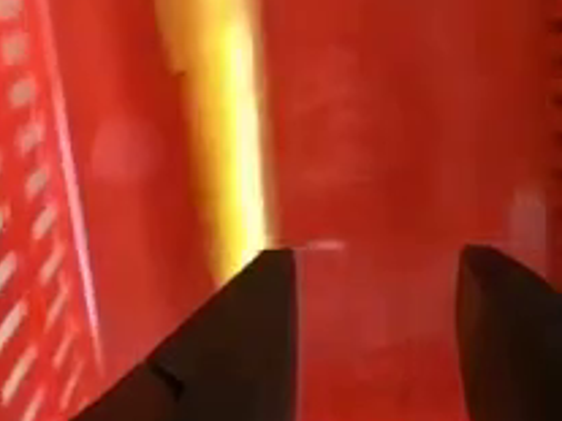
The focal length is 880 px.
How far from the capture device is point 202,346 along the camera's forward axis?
80 mm

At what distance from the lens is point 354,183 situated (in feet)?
0.545

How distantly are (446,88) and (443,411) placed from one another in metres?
0.065

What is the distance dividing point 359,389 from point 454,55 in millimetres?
67

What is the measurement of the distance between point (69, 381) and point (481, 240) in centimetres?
8.2

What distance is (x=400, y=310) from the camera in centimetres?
17.5

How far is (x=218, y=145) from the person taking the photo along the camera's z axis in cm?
15.3

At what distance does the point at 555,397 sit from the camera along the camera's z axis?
7.5cm

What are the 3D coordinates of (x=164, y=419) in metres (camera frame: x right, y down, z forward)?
(-0.009, 0.015, 0.067)

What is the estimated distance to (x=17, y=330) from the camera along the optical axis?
12.9 cm

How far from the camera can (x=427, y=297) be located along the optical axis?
0.175 meters

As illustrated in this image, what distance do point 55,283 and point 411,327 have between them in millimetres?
70

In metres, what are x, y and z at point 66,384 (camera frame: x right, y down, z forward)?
(-0.035, 0.028, 0.149)

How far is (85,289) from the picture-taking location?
0.529ft

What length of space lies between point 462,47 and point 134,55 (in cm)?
6.1

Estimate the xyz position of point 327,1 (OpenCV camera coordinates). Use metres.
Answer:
(0.008, -0.038, 0.156)

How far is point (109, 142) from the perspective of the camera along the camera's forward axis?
6.16 inches

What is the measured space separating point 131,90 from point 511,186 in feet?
0.246
